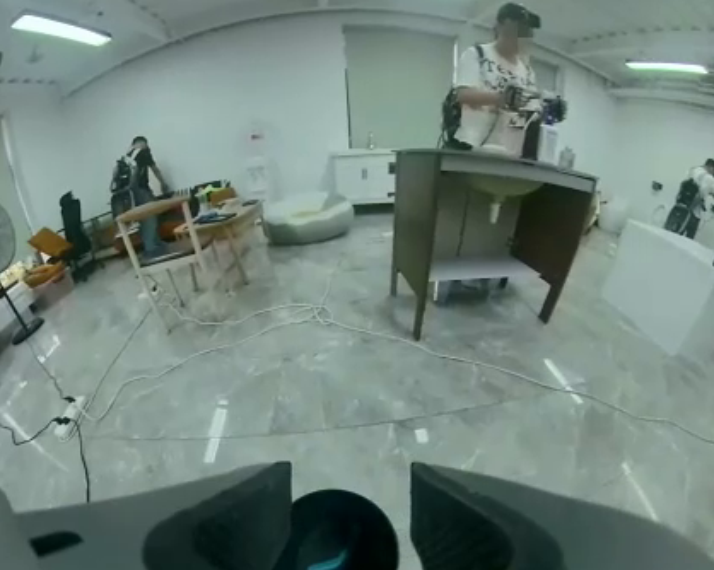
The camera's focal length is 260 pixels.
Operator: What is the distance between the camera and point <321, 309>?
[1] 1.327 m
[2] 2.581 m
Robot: 1
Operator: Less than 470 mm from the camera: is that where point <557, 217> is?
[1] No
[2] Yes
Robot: 1
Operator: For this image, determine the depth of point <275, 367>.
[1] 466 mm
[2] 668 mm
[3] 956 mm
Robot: 3
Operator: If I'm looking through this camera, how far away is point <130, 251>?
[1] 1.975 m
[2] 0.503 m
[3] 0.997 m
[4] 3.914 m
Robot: 3
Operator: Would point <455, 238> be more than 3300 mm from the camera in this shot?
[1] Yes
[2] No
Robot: 2
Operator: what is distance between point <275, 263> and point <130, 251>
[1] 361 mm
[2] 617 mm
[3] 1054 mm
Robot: 3
